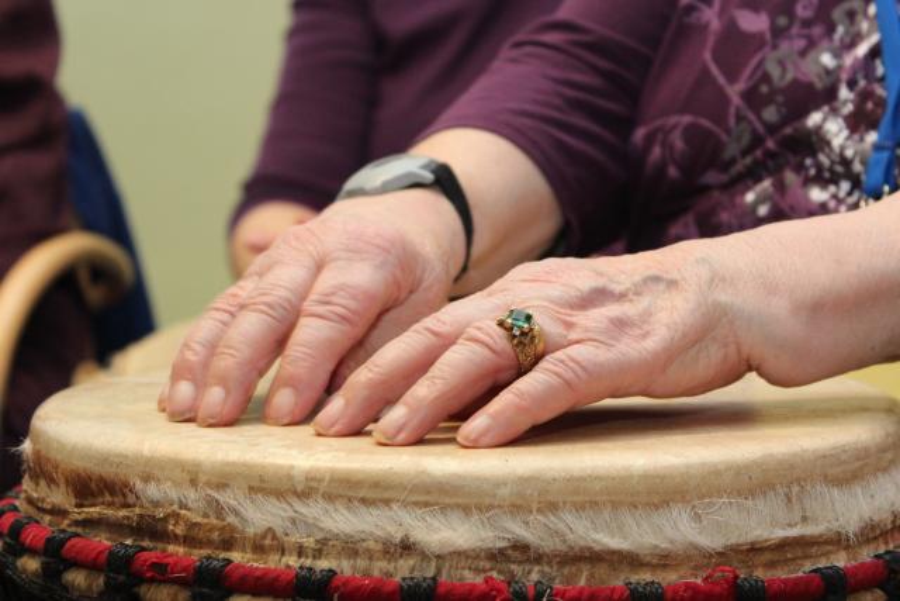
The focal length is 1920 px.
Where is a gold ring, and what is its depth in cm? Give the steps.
Pixel: (523, 338)
Endpoints: (512, 308), (533, 366)
Size in pixels = sqrt((533 - 512)**2 + (366 - 308)**2) = 62 px
Actual size ~ 2.2 cm
Depth = focal length * actual size / size in pixels = 1920 * 2.2 / 62 = 68.1 cm
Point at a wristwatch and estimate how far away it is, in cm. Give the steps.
Pixel: (412, 178)
Endpoints: (363, 168), (470, 209)
Size in pixels = sqrt((470 - 363)**2 + (209 - 168)**2) = 115 px
Actual size ~ 5.2 cm
Depth = focal length * actual size / size in pixels = 1920 * 5.2 / 115 = 86.8 cm
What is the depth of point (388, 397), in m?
0.700
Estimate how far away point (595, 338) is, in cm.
69.7
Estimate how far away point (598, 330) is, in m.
0.698
